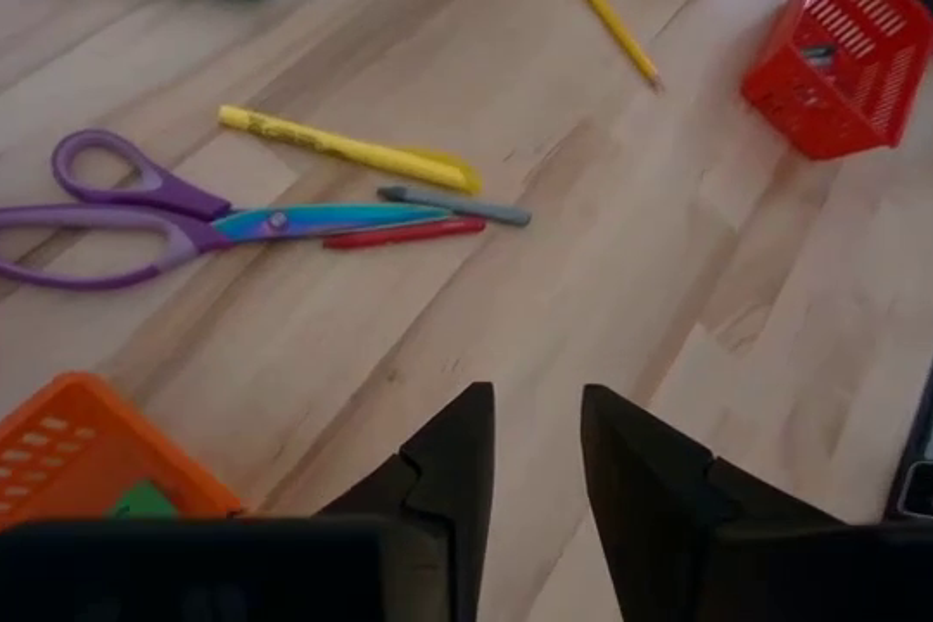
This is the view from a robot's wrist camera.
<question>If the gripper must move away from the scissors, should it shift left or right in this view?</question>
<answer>right</answer>
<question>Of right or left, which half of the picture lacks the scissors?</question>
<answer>right</answer>
